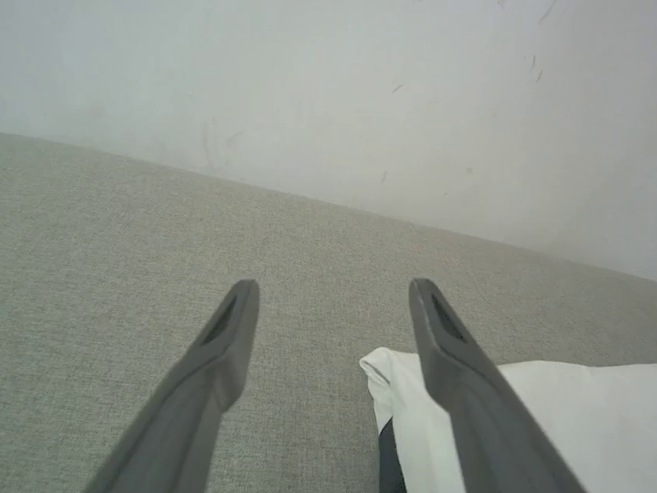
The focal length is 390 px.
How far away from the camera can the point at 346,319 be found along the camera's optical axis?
0.29 m

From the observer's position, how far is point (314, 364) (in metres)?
0.25

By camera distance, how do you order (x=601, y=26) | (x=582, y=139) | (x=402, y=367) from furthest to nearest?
(x=582, y=139) > (x=601, y=26) > (x=402, y=367)

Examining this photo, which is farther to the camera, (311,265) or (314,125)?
(314,125)

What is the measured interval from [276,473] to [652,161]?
706 millimetres

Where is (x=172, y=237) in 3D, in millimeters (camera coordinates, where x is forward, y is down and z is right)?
(323, -8, -128)

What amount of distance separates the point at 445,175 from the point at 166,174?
15.65 inches

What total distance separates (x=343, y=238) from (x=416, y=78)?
262 millimetres

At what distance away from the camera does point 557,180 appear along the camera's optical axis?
1.963 feet

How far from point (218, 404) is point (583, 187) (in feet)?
2.31

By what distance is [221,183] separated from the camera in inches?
17.11

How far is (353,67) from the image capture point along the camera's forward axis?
488mm

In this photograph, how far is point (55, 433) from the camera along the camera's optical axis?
188 millimetres

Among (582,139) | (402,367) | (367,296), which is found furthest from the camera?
(582,139)

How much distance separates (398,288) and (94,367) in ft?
0.74

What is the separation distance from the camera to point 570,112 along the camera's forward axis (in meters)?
0.52

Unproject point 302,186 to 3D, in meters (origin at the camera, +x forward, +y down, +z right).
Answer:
(0.601, -0.093, -0.040)

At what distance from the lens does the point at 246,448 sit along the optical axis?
20.3cm

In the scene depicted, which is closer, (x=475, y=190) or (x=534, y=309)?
(x=534, y=309)

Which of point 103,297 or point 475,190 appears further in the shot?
point 475,190

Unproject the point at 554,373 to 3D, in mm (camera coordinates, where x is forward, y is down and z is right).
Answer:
(277, 94, 167)

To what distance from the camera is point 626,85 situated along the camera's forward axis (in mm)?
495

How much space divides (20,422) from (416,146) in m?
0.52
